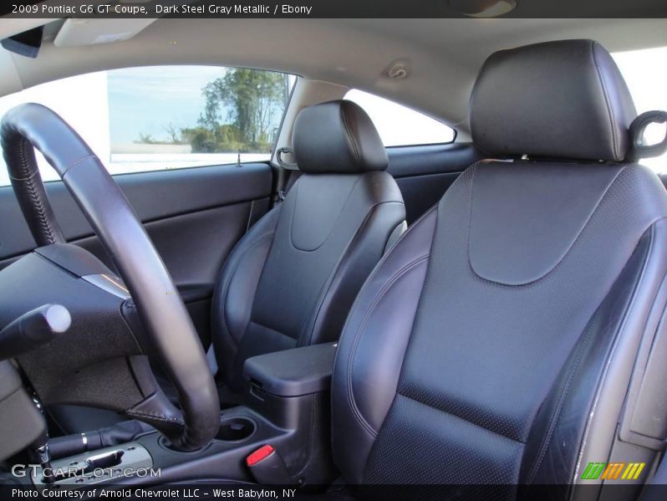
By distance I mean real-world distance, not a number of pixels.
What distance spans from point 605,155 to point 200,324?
1.61 m

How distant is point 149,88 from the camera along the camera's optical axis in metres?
2.17

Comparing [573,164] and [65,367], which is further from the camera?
[573,164]

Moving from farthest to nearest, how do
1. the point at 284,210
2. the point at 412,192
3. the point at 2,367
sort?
the point at 412,192, the point at 284,210, the point at 2,367

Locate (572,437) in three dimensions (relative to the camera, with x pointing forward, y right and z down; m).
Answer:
(0.98, 0.38, 0.30)

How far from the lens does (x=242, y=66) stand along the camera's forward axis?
7.51ft

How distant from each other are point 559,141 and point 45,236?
984 millimetres

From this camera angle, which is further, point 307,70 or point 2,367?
point 307,70

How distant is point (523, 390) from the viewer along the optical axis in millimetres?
1148

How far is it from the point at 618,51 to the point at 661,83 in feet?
0.93

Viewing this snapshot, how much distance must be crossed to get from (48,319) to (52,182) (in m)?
1.51

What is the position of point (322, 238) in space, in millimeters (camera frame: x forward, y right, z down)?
(1989, -36, -38)

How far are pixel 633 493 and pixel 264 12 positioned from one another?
1712mm

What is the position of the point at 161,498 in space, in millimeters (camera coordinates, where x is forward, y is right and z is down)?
(1228, -341, 491)

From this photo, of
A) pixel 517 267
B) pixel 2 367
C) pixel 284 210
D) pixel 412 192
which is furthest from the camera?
pixel 412 192

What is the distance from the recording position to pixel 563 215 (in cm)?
123

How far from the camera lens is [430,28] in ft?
7.82

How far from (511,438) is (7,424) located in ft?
2.75

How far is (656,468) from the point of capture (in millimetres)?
1006

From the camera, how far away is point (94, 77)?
6.55ft

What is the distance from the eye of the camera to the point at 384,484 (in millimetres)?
1311

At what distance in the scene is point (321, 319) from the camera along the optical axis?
5.97 ft

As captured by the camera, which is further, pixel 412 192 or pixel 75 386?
pixel 412 192
